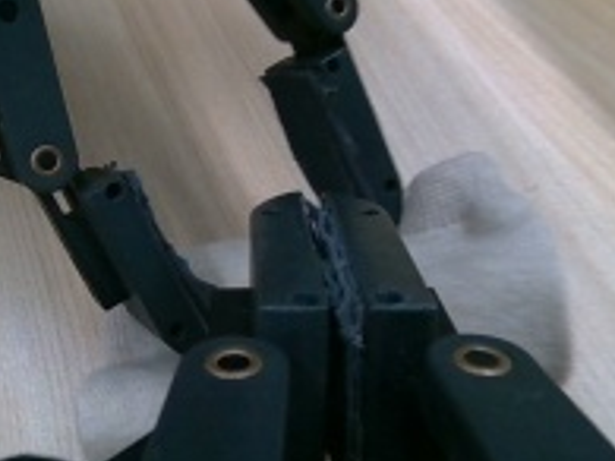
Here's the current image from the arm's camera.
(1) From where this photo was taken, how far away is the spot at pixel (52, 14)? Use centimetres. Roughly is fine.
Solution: About 22 cm from the camera.
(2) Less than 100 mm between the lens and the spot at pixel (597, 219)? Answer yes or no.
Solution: No.
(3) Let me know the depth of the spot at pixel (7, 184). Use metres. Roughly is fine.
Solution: It's 0.19 m away.
